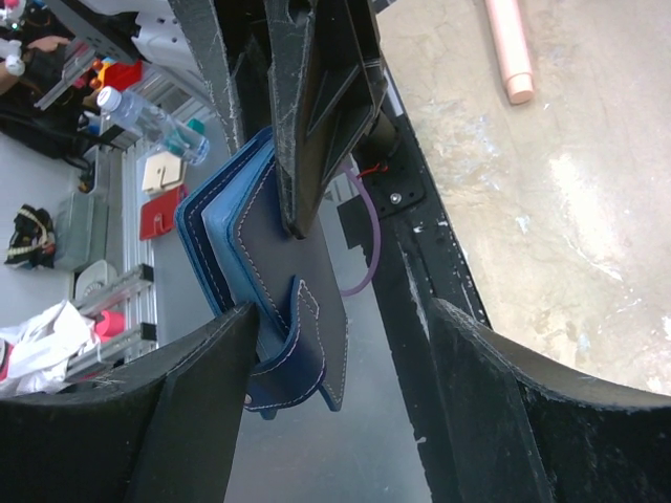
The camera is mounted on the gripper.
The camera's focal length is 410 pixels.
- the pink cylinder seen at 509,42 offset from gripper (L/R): right 18.6 centimetres
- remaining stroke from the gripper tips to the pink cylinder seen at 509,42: 39.6 centimetres
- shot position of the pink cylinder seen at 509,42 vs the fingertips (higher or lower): higher
